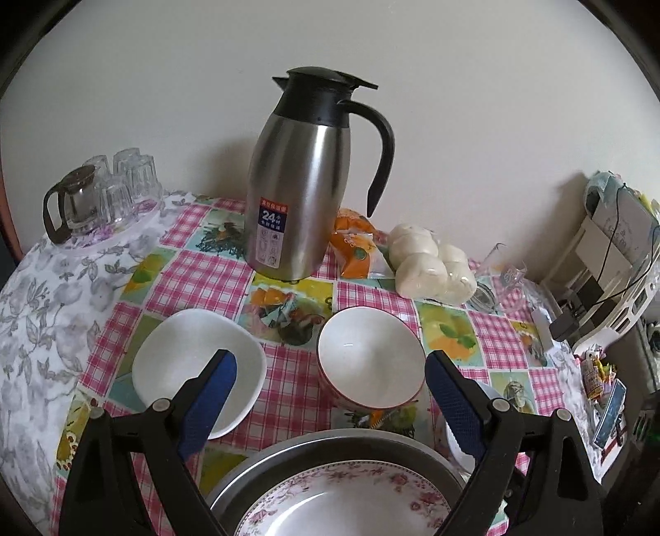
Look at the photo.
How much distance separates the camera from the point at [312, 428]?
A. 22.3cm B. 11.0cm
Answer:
A. 22.3cm
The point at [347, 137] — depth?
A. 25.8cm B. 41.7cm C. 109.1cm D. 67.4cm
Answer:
A. 25.8cm
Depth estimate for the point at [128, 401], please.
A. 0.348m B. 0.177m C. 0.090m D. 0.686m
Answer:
B. 0.177m
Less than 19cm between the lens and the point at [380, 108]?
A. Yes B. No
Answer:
B. No
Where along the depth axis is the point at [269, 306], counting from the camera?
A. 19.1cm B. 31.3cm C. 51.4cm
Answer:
B. 31.3cm
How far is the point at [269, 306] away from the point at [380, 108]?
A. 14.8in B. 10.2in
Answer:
A. 14.8in
